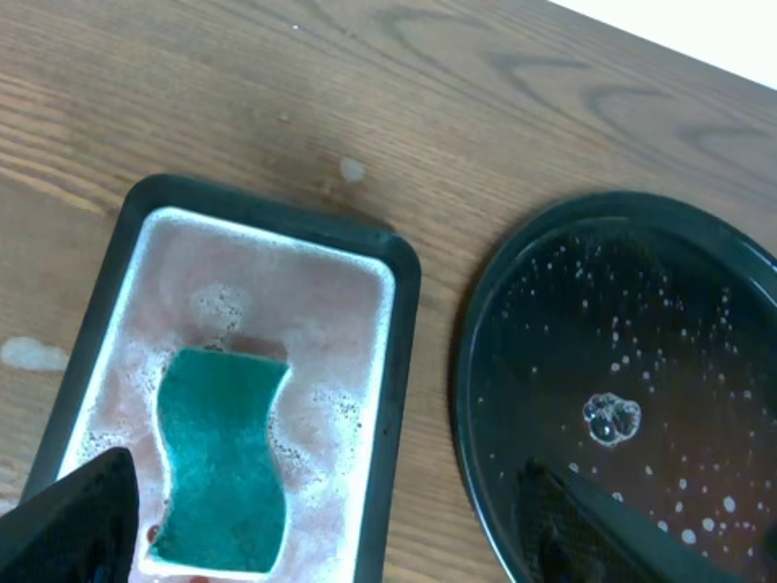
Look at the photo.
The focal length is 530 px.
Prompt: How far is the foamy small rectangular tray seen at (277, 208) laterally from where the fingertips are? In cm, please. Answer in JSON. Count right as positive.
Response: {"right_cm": -3.3}

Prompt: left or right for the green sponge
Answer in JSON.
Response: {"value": "left"}

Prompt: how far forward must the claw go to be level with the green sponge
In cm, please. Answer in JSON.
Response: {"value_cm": 14.7}

